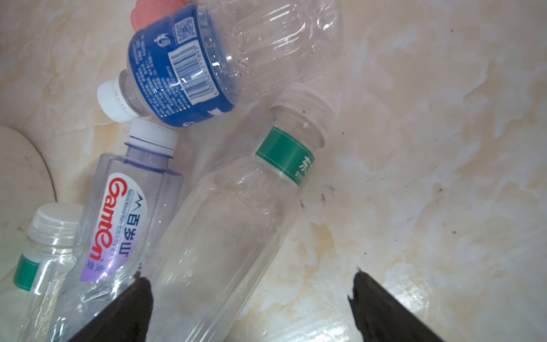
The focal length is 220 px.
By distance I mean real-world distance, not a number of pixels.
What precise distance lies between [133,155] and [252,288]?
0.124 meters

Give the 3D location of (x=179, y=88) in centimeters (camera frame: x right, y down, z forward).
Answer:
(-5.8, -4.7, 12.5)

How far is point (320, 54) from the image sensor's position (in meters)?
0.171

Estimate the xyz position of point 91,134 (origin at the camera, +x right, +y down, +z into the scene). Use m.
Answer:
(-0.177, -0.033, 0.193)

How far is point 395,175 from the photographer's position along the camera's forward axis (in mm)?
160

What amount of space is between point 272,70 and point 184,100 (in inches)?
3.10

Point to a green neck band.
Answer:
[286,155]

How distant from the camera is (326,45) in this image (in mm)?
171

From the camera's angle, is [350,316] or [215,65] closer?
[215,65]

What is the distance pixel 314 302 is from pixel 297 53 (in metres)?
0.175

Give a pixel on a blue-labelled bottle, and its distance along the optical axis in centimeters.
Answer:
(181, 68), 12.0 centimeters

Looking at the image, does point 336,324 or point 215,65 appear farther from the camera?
point 336,324

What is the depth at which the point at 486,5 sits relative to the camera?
161 mm

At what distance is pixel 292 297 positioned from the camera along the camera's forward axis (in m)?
0.162

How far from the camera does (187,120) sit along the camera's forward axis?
143 mm

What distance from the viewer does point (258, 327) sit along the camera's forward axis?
0.535 feet

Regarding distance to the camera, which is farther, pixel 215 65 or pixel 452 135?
pixel 452 135

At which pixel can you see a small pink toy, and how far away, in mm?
(154, 10), 157 mm

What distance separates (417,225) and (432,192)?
2.2cm

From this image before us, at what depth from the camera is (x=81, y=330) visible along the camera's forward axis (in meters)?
0.063
